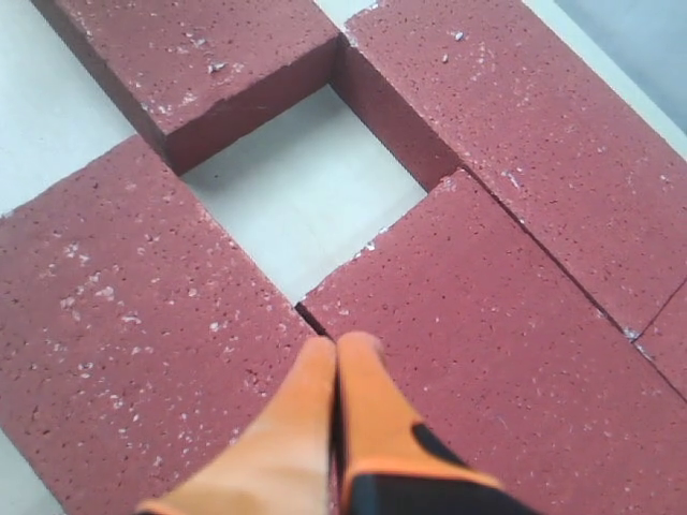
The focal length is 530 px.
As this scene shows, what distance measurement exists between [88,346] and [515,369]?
19.3cm

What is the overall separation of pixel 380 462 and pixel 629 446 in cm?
23.9

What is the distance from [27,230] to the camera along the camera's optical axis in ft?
0.75

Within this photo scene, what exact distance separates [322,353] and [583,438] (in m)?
0.20

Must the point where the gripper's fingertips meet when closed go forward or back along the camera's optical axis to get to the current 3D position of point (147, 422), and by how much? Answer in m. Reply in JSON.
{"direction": "forward", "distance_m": 0.095}

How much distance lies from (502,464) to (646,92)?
0.34 meters

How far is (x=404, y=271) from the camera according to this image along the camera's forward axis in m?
0.27

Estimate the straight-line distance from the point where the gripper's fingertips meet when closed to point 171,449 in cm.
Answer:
12.8

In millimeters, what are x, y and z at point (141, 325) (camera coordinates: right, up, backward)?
(-86, -38, -226)

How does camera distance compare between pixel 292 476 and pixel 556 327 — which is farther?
pixel 556 327

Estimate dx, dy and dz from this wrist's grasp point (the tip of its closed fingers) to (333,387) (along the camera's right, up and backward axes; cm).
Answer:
(-0.1, 0.5, 2.6)

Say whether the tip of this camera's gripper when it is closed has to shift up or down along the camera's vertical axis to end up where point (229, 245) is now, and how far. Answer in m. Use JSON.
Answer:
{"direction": "up", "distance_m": 0.027}

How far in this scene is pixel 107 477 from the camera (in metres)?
0.21

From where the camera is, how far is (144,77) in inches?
10.56

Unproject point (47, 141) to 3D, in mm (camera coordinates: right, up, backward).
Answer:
(-165, 52, -298)

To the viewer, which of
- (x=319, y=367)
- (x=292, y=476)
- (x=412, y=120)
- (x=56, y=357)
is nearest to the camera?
(x=292, y=476)

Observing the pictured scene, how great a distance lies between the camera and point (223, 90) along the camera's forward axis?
0.904ft

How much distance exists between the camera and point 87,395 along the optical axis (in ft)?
0.70

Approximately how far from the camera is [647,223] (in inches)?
11.86

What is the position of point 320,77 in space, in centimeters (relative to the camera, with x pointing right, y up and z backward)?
(-1.4, 10.0, -33.6)

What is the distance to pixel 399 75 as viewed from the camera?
30.6 centimetres

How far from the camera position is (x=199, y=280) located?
0.778ft

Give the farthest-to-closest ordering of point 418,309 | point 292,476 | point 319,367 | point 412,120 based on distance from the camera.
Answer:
point 412,120, point 418,309, point 319,367, point 292,476

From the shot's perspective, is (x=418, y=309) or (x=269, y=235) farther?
(x=269, y=235)

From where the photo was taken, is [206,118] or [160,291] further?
[206,118]

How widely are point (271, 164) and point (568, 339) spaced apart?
193mm

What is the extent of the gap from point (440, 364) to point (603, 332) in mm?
91
